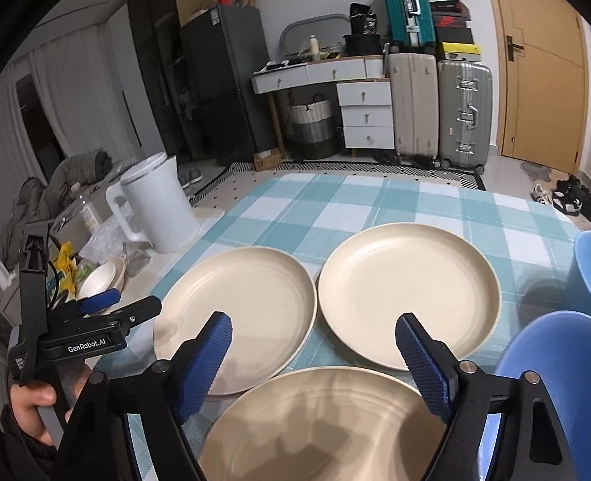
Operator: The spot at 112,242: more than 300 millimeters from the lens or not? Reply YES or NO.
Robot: YES.
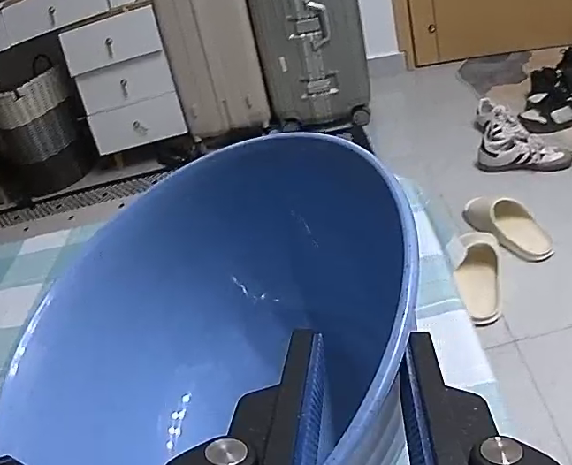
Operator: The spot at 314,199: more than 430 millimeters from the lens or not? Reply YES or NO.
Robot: NO.
